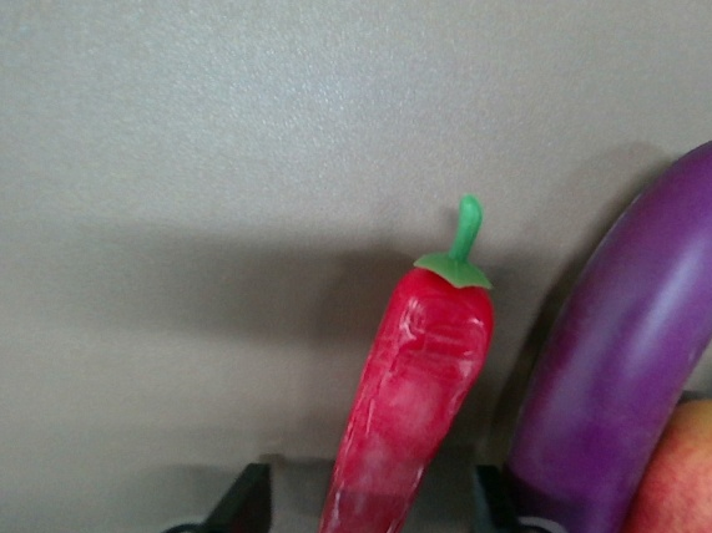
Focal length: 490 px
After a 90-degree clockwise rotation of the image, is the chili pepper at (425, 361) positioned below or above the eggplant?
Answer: above
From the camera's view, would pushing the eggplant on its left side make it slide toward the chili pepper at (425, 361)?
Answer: no
